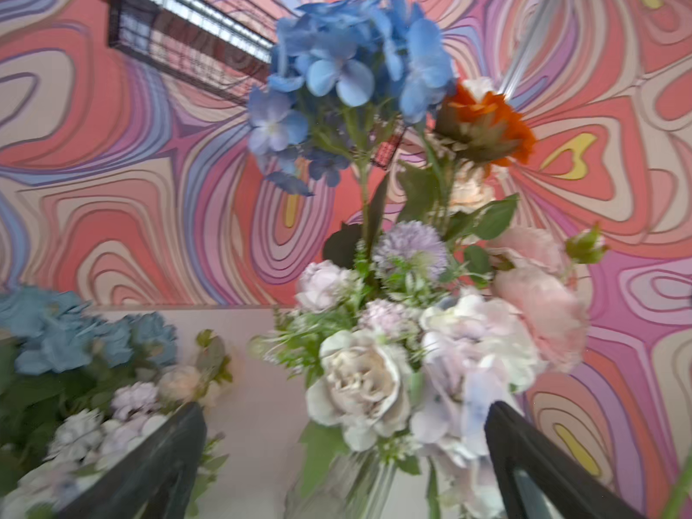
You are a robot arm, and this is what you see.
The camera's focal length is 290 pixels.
[INFO] pixel (120, 250) distance to camera: 49.8 cm.
[INFO] pixel (635, 474) vs pixel (29, 19) depth delta: 17.9 cm.
[INFO] additional distance pixel (540, 37) beyond pixel (626, 363): 16.4 cm.
[INFO] pixel (300, 39) depth from viewpoint: 20.3 cm.
